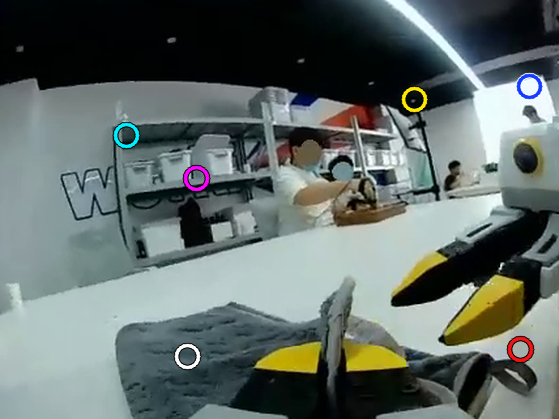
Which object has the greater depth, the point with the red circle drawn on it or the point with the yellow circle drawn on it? Farther: the point with the yellow circle drawn on it
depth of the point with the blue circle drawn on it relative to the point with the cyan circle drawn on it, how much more The point with the blue circle drawn on it is 103 cm farther back.
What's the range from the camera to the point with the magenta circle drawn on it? Looks like 245 cm.
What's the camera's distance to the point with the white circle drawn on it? Estimated at 22 cm.
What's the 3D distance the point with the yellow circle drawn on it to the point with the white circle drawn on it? About 569 cm, straight-line.
